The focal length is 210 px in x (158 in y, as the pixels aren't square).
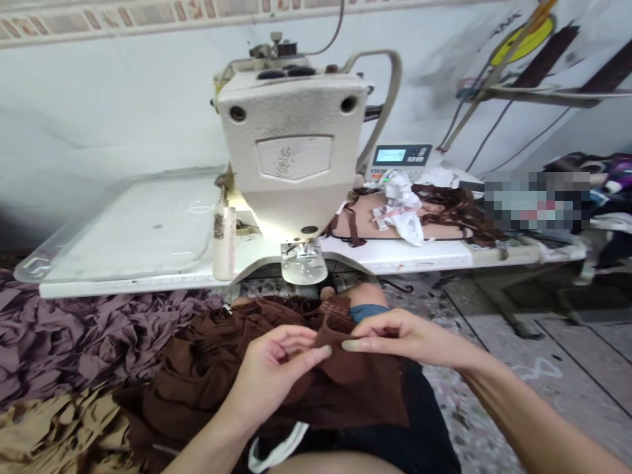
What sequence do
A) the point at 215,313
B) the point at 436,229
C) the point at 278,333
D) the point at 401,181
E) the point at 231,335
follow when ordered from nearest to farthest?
the point at 278,333 < the point at 231,335 < the point at 215,313 < the point at 436,229 < the point at 401,181

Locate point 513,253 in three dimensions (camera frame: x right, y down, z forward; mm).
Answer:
(419, 48, 523)

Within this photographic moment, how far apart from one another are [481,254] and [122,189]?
43.09 inches

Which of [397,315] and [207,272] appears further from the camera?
[207,272]

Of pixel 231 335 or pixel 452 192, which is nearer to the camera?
pixel 231 335

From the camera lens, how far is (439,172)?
2.505 ft

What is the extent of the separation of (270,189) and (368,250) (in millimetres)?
387

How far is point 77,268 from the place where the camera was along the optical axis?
40.7 centimetres

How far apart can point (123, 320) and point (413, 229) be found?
1.135m

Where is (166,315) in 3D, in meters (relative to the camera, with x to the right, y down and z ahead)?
(-0.680, 0.474, 0.845)

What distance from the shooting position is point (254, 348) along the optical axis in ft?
0.809

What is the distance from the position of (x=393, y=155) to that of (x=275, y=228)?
1.872 feet

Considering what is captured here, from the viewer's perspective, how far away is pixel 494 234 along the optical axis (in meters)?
0.538

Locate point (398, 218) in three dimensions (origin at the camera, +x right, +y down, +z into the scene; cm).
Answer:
(19.3, -6.1, 54.1)

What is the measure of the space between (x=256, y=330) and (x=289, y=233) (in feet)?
1.032

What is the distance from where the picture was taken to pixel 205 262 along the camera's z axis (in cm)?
44.5

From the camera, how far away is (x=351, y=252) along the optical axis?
49.4 centimetres

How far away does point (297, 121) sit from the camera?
0.378 feet

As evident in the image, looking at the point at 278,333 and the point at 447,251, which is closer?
the point at 278,333

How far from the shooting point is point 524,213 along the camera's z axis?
20.87 inches

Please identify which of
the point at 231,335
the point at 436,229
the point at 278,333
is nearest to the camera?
the point at 278,333

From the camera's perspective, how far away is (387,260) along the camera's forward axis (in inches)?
18.97

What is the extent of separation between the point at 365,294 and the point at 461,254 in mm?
248
